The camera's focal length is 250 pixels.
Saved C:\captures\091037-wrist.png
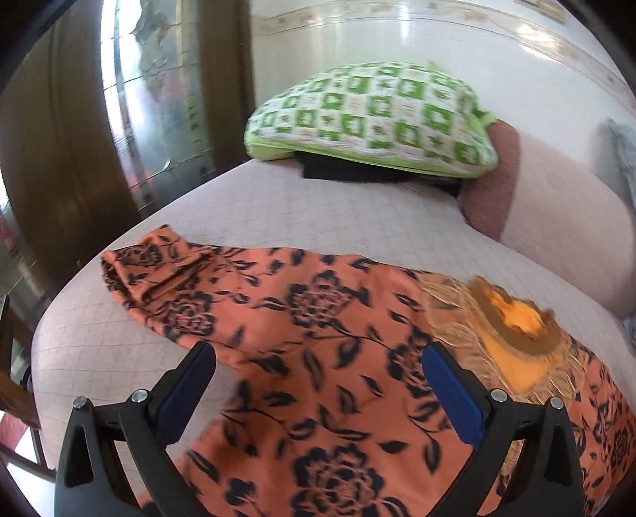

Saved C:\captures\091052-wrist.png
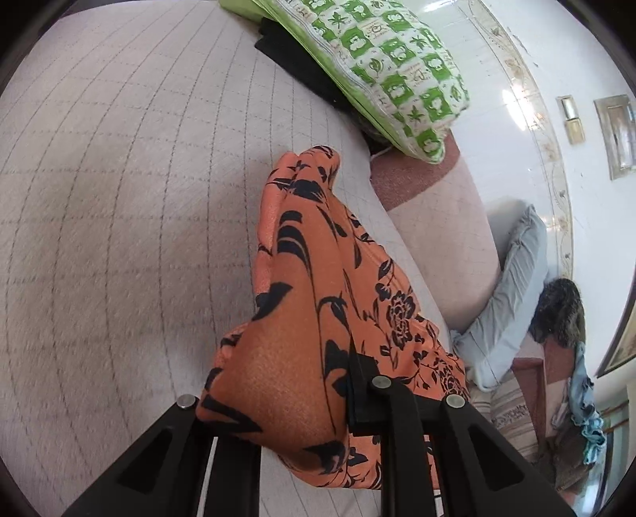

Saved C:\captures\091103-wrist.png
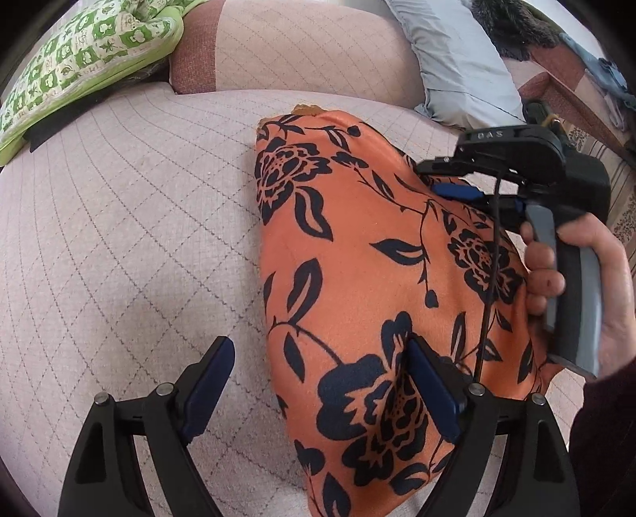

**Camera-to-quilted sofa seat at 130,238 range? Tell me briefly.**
Looks like 15.0 cm.

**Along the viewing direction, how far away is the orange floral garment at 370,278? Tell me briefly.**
I'd estimate 10.2 cm.

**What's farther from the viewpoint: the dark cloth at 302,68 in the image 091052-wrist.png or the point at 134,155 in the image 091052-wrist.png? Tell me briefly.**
the dark cloth at 302,68 in the image 091052-wrist.png

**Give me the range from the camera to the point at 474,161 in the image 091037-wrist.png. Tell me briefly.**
27.5 cm or so.

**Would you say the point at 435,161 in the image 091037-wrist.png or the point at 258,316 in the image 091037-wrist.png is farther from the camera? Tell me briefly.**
The point at 435,161 in the image 091037-wrist.png sits farther back.

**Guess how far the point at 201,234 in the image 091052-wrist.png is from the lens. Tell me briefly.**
It's about 14.8 cm away.

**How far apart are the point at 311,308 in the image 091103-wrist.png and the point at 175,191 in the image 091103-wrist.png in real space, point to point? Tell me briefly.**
Just about 17.2 cm.

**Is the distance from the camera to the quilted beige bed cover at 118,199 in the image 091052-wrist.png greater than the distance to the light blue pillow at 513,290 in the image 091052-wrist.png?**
nope

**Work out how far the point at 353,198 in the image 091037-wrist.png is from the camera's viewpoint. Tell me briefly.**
Approximately 40.1 cm.

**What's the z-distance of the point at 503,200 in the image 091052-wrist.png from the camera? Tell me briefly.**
It's about 63.3 cm away.

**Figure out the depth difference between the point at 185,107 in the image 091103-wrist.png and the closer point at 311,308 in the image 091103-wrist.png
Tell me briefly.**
16.8 cm more distance.

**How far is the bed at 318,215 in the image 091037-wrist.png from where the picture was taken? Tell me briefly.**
Maybe 38.1 cm.

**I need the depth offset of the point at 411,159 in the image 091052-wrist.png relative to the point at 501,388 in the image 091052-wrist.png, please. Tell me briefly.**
-24.5 cm, approximately.

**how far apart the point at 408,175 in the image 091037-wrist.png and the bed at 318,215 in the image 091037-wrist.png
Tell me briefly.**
That's roughly 21.0 cm.

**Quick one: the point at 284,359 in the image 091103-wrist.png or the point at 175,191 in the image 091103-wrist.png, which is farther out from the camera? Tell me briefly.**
Looks like the point at 175,191 in the image 091103-wrist.png.

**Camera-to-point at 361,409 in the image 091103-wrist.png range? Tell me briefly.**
Close to 8.2 cm.

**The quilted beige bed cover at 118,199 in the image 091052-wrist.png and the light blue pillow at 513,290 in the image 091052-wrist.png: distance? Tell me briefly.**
Approximately 79.1 cm.

